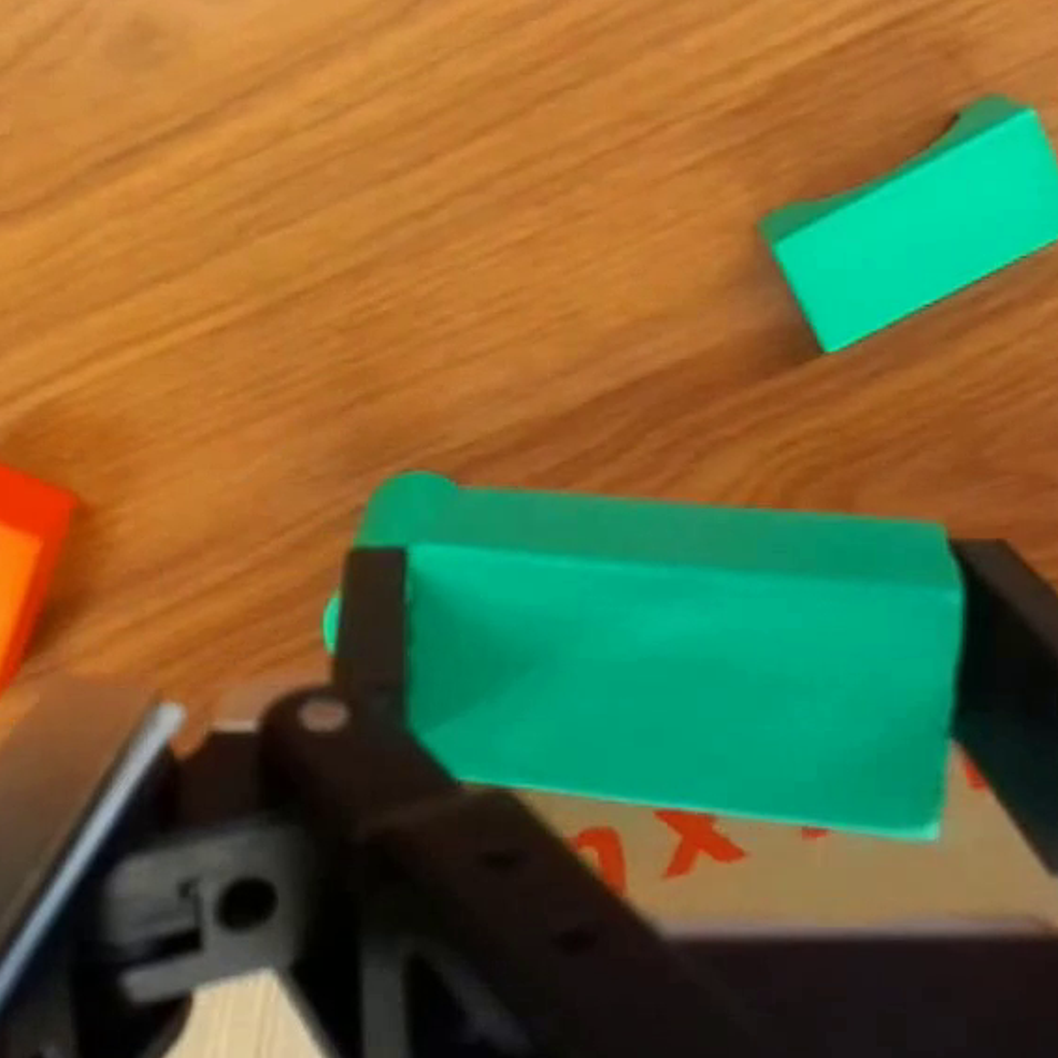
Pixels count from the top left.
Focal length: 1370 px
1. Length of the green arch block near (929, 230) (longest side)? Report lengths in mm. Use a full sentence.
From one end to the other, the green arch block near (929, 230) is roughly 65 mm.
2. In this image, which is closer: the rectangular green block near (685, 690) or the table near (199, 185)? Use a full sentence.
From the camera's viewpoint, the closer of the rectangular green block near (685, 690) and the table is the rectangular green block.
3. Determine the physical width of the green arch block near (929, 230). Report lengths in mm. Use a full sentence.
The green arch block near (929, 230) has a width of 33 mm.
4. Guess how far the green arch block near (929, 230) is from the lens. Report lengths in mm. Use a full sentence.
The estimated depth of the green arch block near (929, 230) from the camera is 319 mm.
